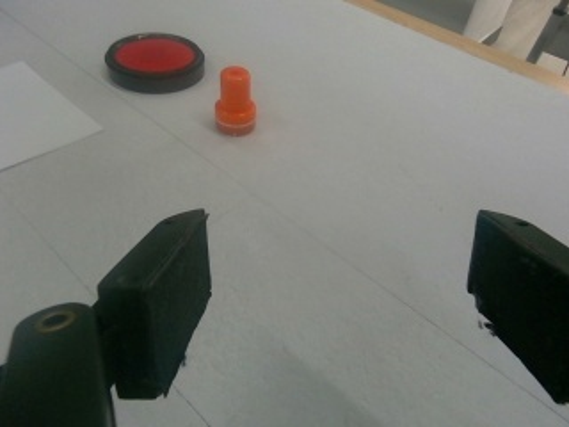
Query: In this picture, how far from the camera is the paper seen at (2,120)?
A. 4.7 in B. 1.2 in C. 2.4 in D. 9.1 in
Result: D
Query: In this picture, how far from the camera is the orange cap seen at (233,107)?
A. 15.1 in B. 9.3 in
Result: B
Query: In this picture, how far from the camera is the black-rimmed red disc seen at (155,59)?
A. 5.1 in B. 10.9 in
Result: B
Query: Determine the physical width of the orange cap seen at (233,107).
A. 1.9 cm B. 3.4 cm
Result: A
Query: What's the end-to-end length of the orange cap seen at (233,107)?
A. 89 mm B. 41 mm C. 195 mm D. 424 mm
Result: B
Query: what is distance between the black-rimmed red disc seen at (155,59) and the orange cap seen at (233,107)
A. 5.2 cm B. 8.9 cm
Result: B
